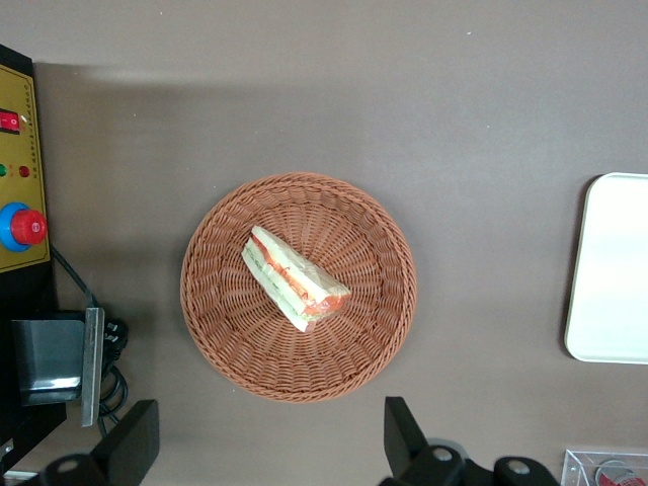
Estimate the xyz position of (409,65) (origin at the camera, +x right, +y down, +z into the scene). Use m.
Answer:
(0.108, -0.239, 0.510)

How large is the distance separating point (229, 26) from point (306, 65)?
107 millimetres

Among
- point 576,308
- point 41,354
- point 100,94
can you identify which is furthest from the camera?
point 576,308

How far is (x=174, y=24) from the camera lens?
49.4 centimetres

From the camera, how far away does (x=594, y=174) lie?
533 millimetres

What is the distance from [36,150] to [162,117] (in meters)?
0.154

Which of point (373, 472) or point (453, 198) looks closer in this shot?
point (453, 198)

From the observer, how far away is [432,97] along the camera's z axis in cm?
51.6

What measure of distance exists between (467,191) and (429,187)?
0.170ft

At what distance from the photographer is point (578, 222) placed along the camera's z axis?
1.769 ft

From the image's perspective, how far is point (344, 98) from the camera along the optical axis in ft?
1.691

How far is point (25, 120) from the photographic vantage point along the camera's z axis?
46.1cm

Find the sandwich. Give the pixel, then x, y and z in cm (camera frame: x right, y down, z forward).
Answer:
(294,278), at (-3.7, 3.5, 45.1)

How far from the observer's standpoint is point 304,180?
477 mm

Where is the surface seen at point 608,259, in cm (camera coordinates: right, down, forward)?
(39.4, 1.6, 54.7)

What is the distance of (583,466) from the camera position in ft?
1.863

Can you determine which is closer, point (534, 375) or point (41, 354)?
point (41, 354)

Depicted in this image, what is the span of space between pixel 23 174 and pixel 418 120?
1.610 feet

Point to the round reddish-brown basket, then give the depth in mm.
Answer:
[213,304], 507 mm

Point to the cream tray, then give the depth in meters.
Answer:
[612, 273], 0.550 meters
